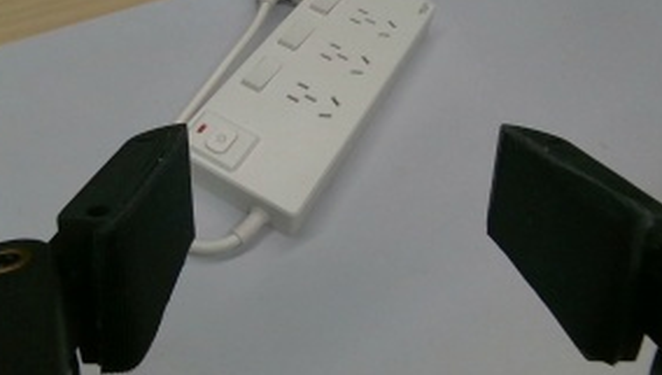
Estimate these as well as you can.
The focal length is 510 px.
Say how far the spot at pixel x=171, y=331 is from the spot at pixel x=52, y=3. Use centimetres. Digits only.
29.5

Say how far the spot at pixel x=446, y=85 is from the spot at pixel x=518, y=119. Use centimetres. Digits only.
5.6

Say how far the spot at pixel x=103, y=147 is from the spot at pixel x=476, y=278. Use centimetres. Digits only.
23.4

